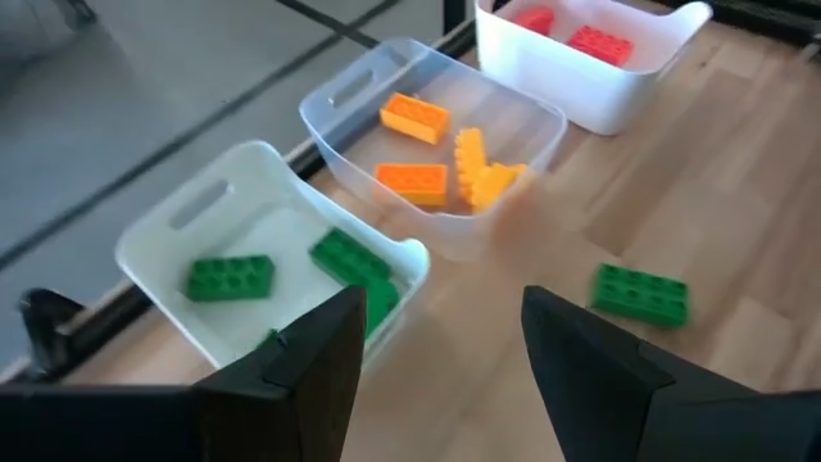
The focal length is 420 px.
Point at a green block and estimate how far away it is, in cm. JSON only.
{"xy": [235, 277], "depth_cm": 34.4}
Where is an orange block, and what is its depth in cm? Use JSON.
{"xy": [417, 180], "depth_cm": 37.9}
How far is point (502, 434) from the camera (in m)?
0.287
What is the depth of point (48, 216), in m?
1.578
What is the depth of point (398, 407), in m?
0.301
